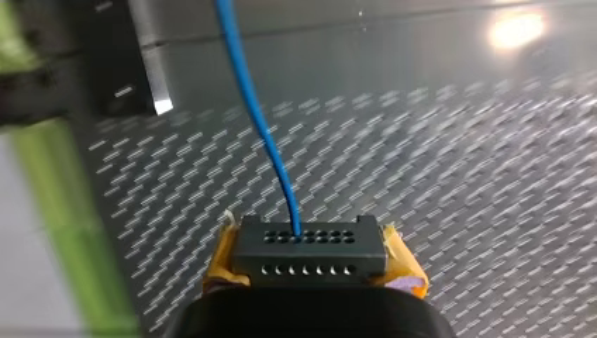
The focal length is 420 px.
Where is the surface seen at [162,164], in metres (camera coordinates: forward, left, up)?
(0.339, 0.110, 0.013)

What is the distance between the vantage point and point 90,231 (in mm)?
366

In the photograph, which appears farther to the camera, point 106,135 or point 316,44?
point 106,135

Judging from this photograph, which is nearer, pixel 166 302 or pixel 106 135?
pixel 106 135

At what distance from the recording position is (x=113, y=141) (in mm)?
334

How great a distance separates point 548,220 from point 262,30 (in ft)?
0.865

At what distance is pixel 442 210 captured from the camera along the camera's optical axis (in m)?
0.339

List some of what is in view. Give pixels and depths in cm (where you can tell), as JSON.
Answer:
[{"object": "blue cable", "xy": [256, 120]}, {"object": "black connector", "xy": [310, 249], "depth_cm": 11.5}]

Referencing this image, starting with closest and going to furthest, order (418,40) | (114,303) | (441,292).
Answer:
(418,40) < (441,292) < (114,303)

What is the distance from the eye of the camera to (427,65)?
30.0 cm

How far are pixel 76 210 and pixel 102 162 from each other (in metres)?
0.052

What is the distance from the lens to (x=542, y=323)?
0.370 meters

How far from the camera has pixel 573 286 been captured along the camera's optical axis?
0.356 m

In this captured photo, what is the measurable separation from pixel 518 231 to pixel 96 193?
0.345 meters

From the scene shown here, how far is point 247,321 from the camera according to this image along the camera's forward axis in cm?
7.5

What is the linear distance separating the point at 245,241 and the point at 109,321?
13.64 inches

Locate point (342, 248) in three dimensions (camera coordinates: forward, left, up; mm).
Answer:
(115, -12, -18)

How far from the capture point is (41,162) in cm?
34.4
